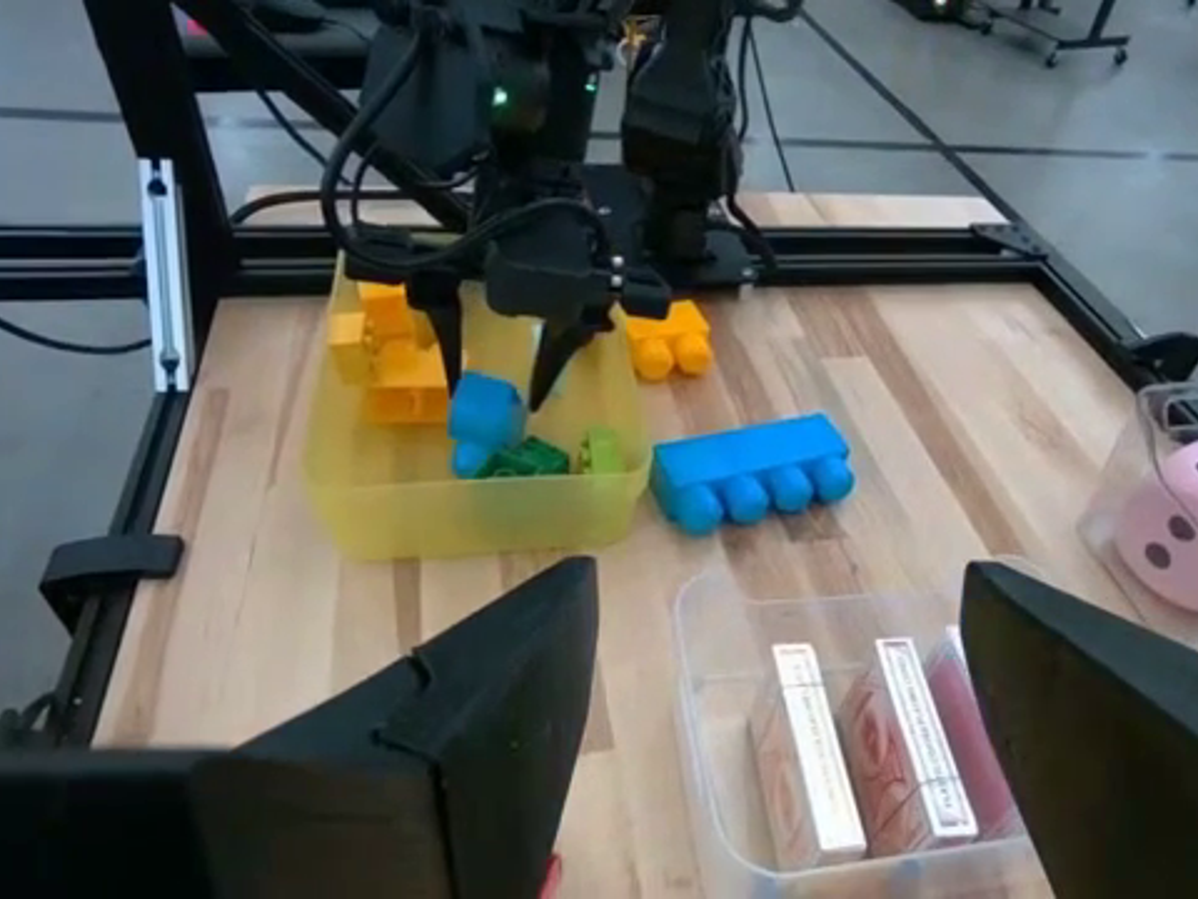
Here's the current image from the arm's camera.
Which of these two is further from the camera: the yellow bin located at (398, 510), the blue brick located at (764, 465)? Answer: the blue brick
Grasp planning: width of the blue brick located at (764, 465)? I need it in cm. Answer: ~6.0 cm
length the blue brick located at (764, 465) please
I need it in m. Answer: ~0.129 m
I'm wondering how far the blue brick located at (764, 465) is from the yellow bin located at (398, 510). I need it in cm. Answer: ~22.0 cm
